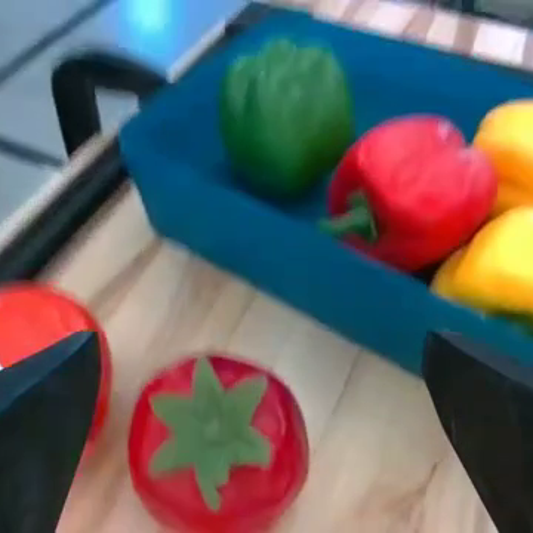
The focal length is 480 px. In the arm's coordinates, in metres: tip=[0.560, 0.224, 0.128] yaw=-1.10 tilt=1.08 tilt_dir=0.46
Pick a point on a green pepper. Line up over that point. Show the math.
Green pepper: at (287, 113)
Where the gripper would land: (247, 446)
Gap right in the image ≈ 0.028 m
Gap up in the image ≈ 0.178 m
Image right, in the arm's axes = (cos(yaw), sin(yaw)) = (cos(-1.10), sin(-1.10)) = (0.454, -0.891)
Image up, in the arm's axes = (-sin(yaw), cos(yaw)) = (0.891, 0.454)
Move = gap right · image right + gap up · image up = 0.028 · (0.454, -0.891) + 0.178 · (0.891, 0.454) = (0.171, 0.056) m
Goal = tip + move = (0.560, 0.224) + (0.171, 0.056) = (0.731, 0.280) m
Length of the move = √(0.171² + 0.056²) = 0.180 m
Already lined up (within 0.02 m)? 0.180 ≥ 0.02, so no
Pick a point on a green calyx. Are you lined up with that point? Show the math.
Green calyx: at (215, 443)
Where the gripper would land: (247, 446)
Gap right in the image ≈ -0.010 m
Gap up in the image ≈ 0.002 m
Image right, in the arm's axes = (cos(yaw), sin(yaw)) = (cos(-1.10), sin(-1.10)) = (0.454, -0.891)
Image up, in the arm's axes = (-sin(yaw), cos(yaw)) = (0.891, 0.454)
Move = gap right · image right + gap up · image up = -0.010 · (0.454, -0.891) + 0.002 · (0.891, 0.454) = (-0.003, 0.010) m
Goal = tip + move = (0.560, 0.224) + (-0.003, 0.010) = (0.557, 0.234) m
Length of the move = √((-0.003)² + 0.010²) = 0.010 m
Lined up (within 0.02 m)? 0.010 < 0.02, so yes
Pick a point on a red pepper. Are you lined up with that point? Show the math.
Red pepper: at (412, 190)
Where the gripper would land: (247, 446)
Gap right in the image ≈ 0.080 m
Gap up in the image ≈ 0.117 m
Image right, in the arm's axes = (cos(yaw), sin(yaw)) = (cos(-1.10), sin(-1.10)) = (0.454, -0.891)
Image up, in the arm's axes = (-sin(yaw), cos(yaw)) = (0.891, 0.454)
Move = gap right · image right + gap up · image up = 0.080 · (0.454, -0.891) + 0.117 · (0.891, 0.454) = (0.141, -0.018) m
Goal = tip + move = (0.560, 0.224) + (0.141, -0.018) = (0.701, 0.206) m
Length of the move = √(0.141² + (-0.018)²) = 0.142 m
Lined up (within 0.02 m)? 0.142 ≥ 0.02, so no
